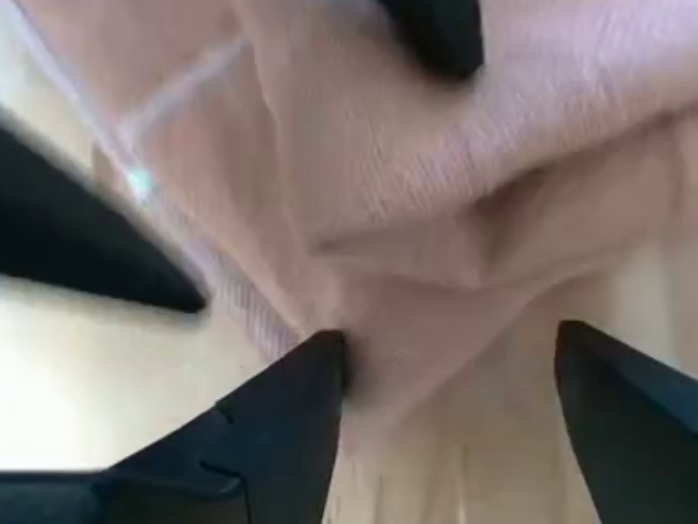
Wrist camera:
1. what's the gap in depth from the surface at (680, 11) to the surface at (612, 317)
Answer in a sentence.
The offset in depth of the surface at (612, 317) relative to the surface at (680, 11) is 2.2 centimeters.
2. Identify the one closer to the camera: the surface at (303, 479) or the surface at (294, 301). Answer in a sentence.
Between the surface at (303, 479) and the surface at (294, 301), the one that comes first in depth is the surface at (303, 479).
3. Give me the range from the camera to the surface at (169, 32). Answer in a sentence.
The z-distance from the camera to the surface at (169, 32) is 13.2 centimeters.
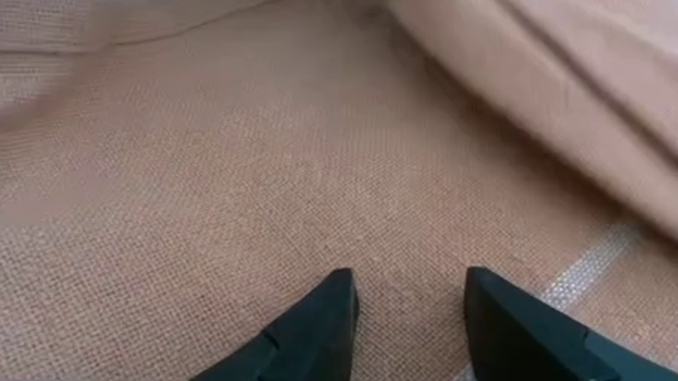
4. what's the gap in depth from the surface at (294, 314) to the surface at (277, 307)
Answer in a sentence.
The offset in depth of the surface at (277, 307) relative to the surface at (294, 314) is 2.6 centimeters.
5. Identify the one closer to the camera: the surface at (433, 99) or the surface at (533, 342). Answer in a sentence.
Between the surface at (433, 99) and the surface at (533, 342), the one that comes first in depth is the surface at (533, 342).
6. Give me the range from the camera to the surface at (636, 64). Answer in a sentence.
The z-distance from the camera to the surface at (636, 64) is 13.5 centimeters.
